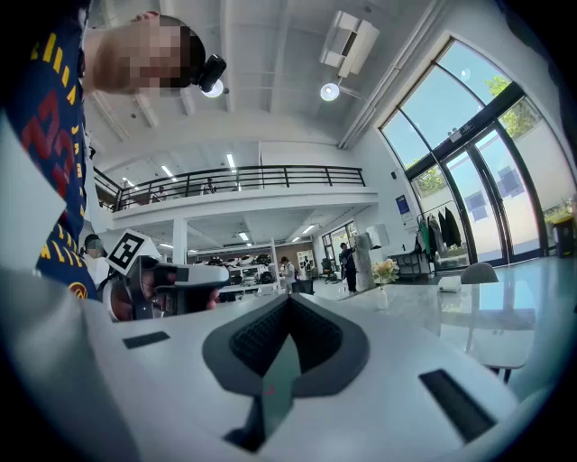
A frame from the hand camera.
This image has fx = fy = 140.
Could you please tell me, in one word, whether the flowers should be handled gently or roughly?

Gently

Between the flowers @ column 385, row 268 and pixel column 201, row 232, which is at greater depth?

My answer is pixel column 201, row 232.

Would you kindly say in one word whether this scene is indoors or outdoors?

Indoors

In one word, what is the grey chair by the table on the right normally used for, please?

Sitting

